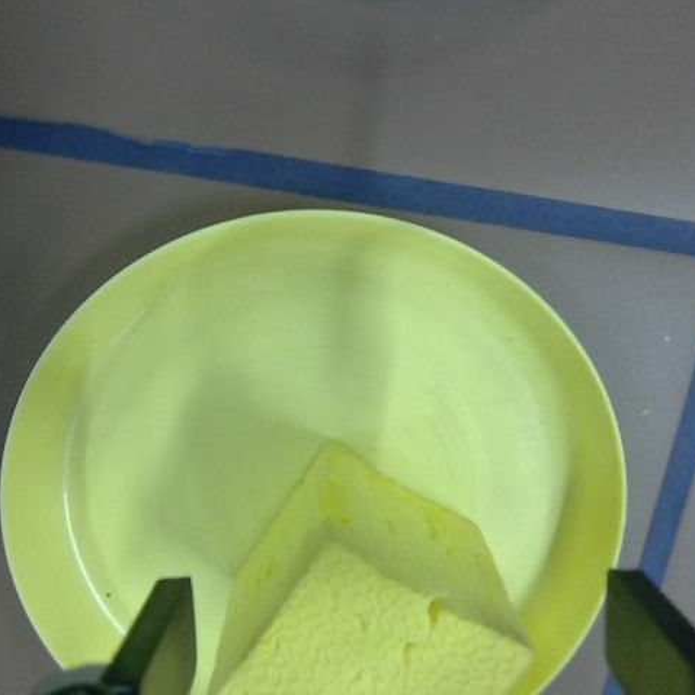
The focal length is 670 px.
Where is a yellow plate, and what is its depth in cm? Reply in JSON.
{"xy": [272, 335], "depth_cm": 21.3}
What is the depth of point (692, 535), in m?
0.240
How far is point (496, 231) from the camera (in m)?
0.213
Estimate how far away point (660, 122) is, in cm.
20.8
